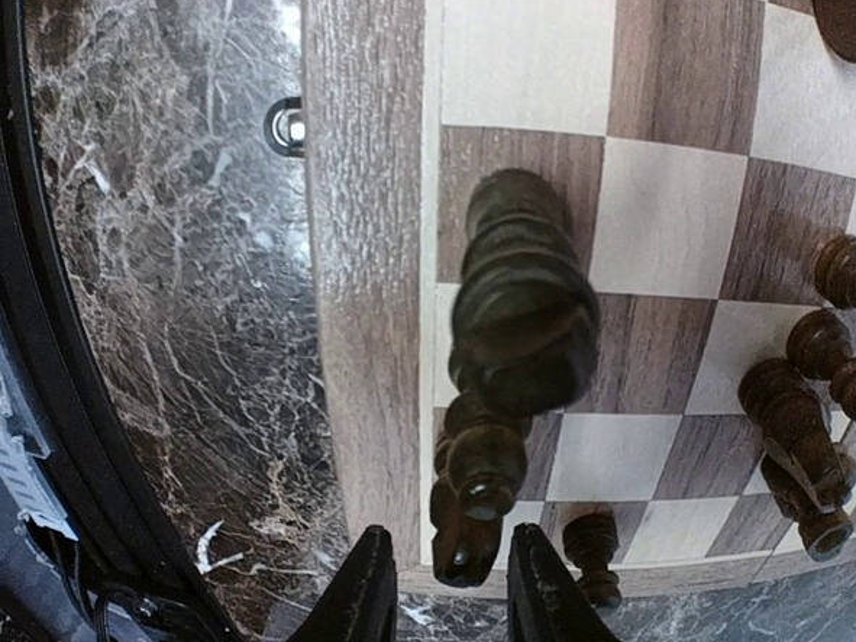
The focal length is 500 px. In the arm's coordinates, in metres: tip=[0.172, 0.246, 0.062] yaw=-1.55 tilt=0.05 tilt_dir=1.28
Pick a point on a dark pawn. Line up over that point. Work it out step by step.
Dark pawn: at (848, 273)
Going straight down, the gripper lands at: (456, 461)
Offset right in the picture: about 0.081 m
Offset up in the picture: about 0.056 m
Picture right, in the arm's axes = (cos(yaw), sin(yaw)) = (cos(-1.55), sin(-1.55)) = (0.021, -1.000)
Picture up, in the arm's axes = (-sin(yaw), cos(yaw)) = (1.000, 0.021)
Move = offset right * picture right + offset up * picture up = 0.081 * (0.021, -1.000) + 0.056 * (1.000, 0.021) = (0.058, -0.080) m
Target = tip + move = (0.172, 0.246) + (0.058, -0.080) = (0.230, 0.166) m
Length of the move = sqrt(0.058^2 + (-0.080)^2) = 0.099 m
Lined up before the move (within 0.02 m)? 0.099 >= 0.02, so no
